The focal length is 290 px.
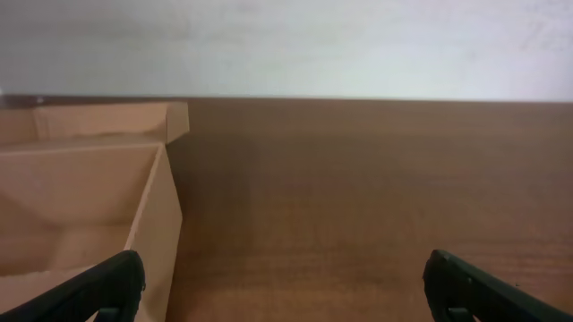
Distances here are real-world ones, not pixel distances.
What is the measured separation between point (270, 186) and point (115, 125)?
0.226 metres

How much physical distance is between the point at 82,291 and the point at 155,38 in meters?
0.577

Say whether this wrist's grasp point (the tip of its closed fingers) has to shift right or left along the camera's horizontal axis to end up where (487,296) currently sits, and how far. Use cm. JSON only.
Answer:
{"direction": "right", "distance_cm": 4.7}

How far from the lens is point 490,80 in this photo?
608 mm

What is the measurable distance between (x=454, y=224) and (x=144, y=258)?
328 mm

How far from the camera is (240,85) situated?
23.70 inches

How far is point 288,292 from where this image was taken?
0.268 m

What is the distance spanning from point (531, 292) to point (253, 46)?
0.537 metres

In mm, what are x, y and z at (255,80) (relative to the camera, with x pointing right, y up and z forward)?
(-66, 166, 598)

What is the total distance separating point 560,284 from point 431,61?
0.442 metres

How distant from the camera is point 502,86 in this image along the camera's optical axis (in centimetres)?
61.6

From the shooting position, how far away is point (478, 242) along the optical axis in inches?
12.55

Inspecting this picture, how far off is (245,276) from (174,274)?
6.9 centimetres

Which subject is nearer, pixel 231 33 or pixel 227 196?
pixel 227 196

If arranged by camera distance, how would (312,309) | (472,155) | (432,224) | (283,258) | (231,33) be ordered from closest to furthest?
(312,309) → (283,258) → (432,224) → (472,155) → (231,33)

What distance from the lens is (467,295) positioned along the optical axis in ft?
0.242

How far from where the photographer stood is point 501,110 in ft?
1.950

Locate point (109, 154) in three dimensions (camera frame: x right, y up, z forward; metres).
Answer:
(-0.167, 0.007, 0.271)

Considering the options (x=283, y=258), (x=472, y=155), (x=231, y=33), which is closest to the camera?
(x=283, y=258)

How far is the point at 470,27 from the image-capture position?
545 millimetres

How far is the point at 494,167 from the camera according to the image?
0.433 metres

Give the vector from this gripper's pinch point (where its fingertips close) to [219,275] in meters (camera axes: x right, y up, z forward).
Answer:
(-0.065, -0.076, 0.184)

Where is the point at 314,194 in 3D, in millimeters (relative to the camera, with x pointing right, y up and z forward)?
(35, -42, 375)

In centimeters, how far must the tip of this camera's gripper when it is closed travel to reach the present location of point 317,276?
20.3

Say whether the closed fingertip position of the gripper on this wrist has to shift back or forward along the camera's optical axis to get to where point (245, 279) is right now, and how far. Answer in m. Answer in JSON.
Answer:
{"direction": "forward", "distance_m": 0.182}

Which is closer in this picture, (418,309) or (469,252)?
(418,309)
